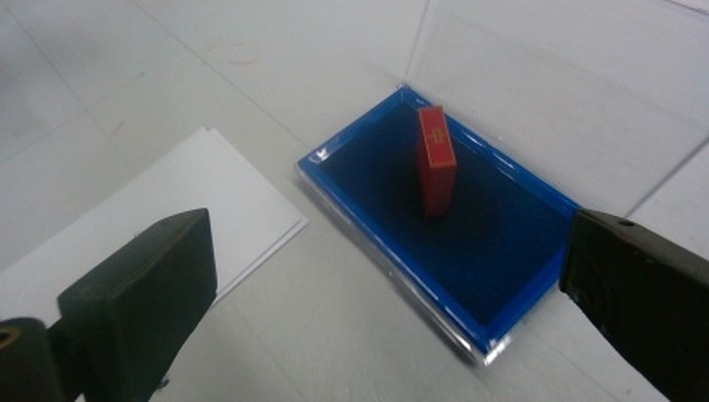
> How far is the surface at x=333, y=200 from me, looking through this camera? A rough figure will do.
19 cm
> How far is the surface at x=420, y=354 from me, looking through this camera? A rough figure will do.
16 cm
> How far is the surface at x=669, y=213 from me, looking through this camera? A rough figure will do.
18 cm
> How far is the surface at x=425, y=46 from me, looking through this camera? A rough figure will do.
27 cm
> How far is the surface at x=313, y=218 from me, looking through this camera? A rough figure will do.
20 cm
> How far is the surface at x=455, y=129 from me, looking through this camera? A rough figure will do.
20 cm
